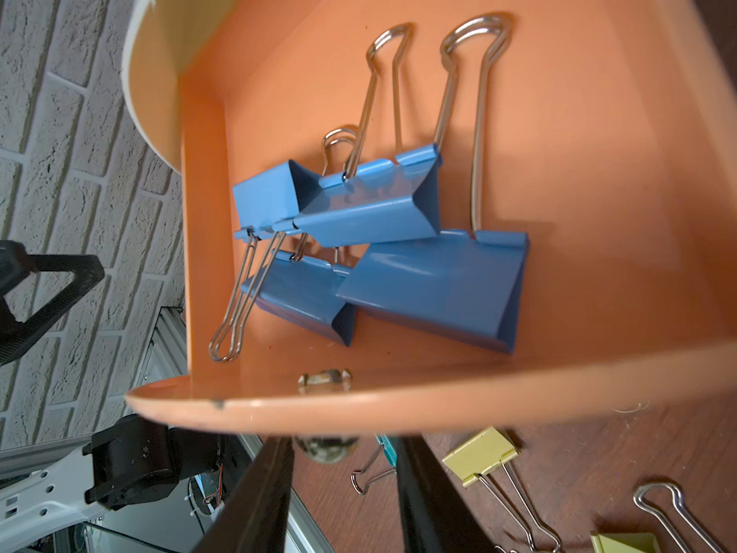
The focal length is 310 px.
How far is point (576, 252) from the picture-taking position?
0.266 feet

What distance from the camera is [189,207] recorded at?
0.16m

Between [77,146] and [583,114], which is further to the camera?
[77,146]

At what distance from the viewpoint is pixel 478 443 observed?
23.9 centimetres

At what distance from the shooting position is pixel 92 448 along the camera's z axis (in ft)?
1.10

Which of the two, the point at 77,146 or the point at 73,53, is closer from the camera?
the point at 73,53

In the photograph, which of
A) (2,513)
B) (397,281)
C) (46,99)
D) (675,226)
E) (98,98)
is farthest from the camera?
(98,98)

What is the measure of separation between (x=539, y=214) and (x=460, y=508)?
0.230ft

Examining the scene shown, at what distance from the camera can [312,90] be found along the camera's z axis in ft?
0.47

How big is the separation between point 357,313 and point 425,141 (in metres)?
0.06

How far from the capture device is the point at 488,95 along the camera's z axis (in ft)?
0.32

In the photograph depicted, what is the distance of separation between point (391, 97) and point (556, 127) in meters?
0.06

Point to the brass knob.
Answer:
[324, 450]

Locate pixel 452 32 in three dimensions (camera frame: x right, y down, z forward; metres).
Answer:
(0.027, -0.075, 0.104)

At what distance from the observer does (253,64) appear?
16.5 cm

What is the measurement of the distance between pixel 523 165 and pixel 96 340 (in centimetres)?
72.7

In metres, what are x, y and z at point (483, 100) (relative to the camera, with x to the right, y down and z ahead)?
(0.035, -0.051, 0.097)

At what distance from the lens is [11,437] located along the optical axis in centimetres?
50.3
